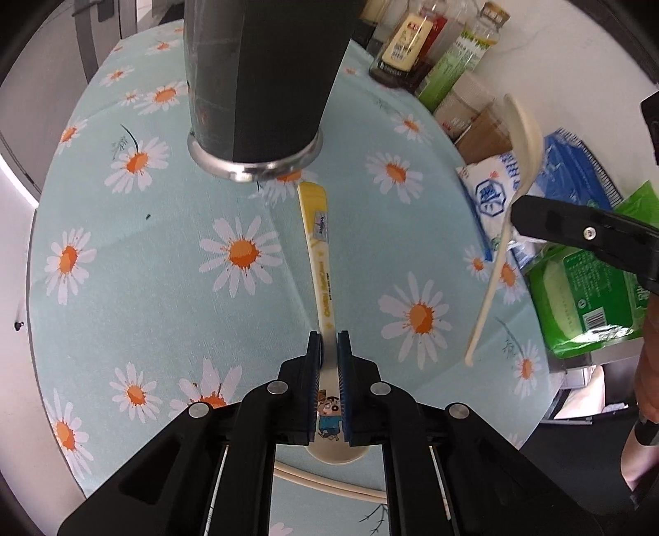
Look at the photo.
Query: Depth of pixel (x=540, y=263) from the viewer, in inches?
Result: about 8.8 in
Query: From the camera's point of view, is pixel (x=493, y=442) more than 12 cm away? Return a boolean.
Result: false
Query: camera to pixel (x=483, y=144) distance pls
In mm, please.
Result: about 226 mm
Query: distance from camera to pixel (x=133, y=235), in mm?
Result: about 137 mm
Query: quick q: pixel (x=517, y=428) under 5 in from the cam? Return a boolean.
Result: false
